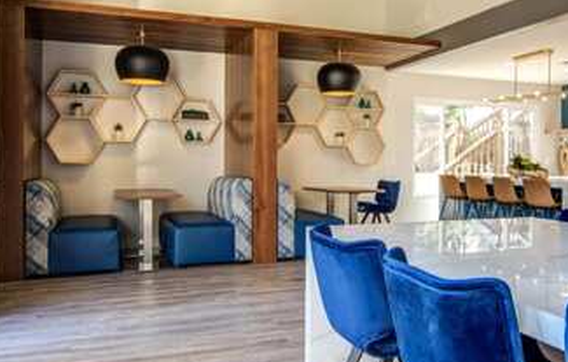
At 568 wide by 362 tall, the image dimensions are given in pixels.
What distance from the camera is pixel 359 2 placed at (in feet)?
25.6

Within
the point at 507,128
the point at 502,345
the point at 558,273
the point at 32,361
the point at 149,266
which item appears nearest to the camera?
the point at 502,345

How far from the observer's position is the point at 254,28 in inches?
234

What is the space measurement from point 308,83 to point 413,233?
18.6 ft

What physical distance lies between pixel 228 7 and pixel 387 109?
2.68 metres

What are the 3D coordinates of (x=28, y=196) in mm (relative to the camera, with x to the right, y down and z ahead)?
(-2243, 132, 5440)

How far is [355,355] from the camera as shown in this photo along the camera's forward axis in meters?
2.02

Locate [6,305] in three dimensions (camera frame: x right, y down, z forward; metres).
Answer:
(-2.01, 0.91, 4.53)

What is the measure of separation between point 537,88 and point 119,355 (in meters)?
8.81

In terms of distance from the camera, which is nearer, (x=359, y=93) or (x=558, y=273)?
(x=558, y=273)

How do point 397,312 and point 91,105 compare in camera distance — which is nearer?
point 397,312

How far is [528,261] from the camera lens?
1.51m

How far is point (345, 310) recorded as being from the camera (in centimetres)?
186

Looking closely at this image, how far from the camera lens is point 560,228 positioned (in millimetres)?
2209

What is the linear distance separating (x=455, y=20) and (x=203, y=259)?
3999mm

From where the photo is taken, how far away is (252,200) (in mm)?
5973

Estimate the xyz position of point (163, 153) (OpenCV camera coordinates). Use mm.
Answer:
(-1404, -345, 7031)

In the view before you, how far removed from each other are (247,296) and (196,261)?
1.33 m

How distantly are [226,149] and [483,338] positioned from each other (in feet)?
20.3

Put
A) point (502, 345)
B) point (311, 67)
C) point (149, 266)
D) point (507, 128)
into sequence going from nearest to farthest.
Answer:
1. point (502, 345)
2. point (149, 266)
3. point (311, 67)
4. point (507, 128)

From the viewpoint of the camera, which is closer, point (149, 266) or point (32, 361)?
point (32, 361)

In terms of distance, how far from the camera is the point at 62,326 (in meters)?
3.99

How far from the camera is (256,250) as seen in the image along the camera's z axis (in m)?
5.98
